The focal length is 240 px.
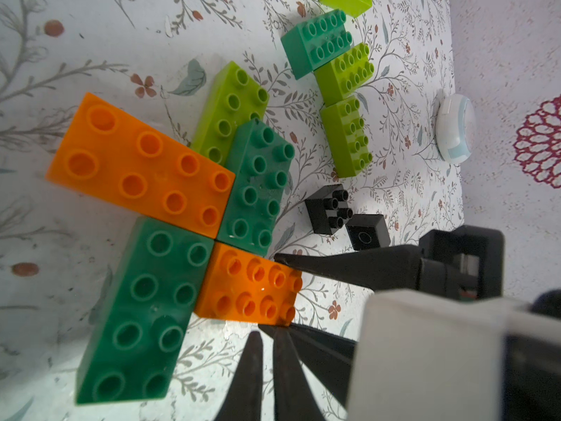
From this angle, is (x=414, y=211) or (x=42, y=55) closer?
(x=42, y=55)

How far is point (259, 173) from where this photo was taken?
0.406 ft

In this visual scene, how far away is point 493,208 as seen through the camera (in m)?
0.56

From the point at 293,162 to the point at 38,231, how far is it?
0.15m

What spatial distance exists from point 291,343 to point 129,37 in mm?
153

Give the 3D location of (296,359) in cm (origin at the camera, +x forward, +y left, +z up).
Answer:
(7.5, -0.5, -4.4)

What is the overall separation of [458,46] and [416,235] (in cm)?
43.8

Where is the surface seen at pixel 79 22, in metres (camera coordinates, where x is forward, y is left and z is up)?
(0.103, 0.092, 0.081)

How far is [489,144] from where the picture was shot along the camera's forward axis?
1.733 feet

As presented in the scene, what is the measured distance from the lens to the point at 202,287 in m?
0.11

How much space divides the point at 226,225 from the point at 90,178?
5.5 centimetres

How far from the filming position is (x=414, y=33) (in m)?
0.36

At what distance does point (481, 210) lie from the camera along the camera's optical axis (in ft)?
1.87

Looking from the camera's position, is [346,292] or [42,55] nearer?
[42,55]

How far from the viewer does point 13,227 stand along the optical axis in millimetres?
90

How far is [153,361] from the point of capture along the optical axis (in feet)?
0.30

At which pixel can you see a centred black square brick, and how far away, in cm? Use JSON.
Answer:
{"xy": [327, 211], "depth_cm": 18.9}

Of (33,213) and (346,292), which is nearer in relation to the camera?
(33,213)
